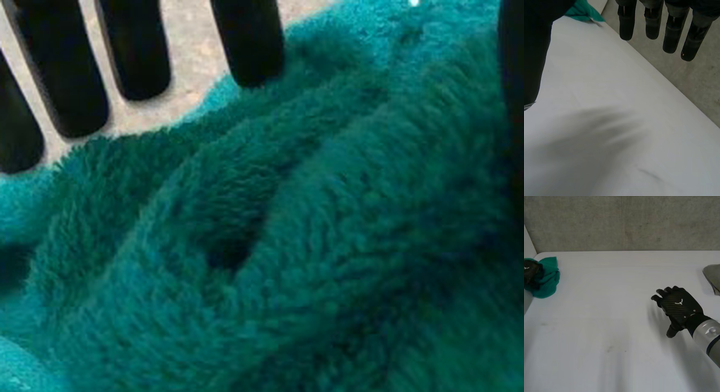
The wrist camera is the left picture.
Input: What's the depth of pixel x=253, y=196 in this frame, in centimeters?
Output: 10.6
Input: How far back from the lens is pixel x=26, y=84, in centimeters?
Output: 44.4
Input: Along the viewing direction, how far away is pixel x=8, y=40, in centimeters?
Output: 43.2
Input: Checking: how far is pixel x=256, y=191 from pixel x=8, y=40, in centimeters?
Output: 37.9
